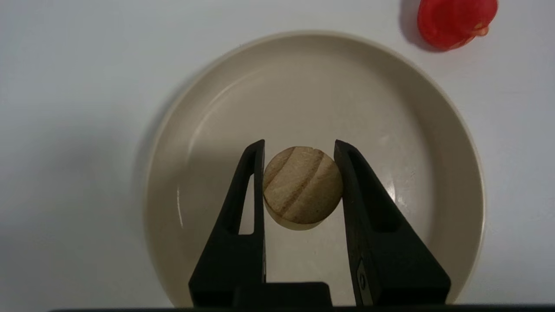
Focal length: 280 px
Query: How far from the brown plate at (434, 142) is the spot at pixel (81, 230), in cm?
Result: 25.7
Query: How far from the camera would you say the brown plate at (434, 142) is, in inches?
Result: 7.6
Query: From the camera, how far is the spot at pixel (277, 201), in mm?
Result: 101
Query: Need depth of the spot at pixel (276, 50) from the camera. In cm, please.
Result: 19.3
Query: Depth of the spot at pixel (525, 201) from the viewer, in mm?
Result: 206
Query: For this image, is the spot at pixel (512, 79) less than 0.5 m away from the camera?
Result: yes
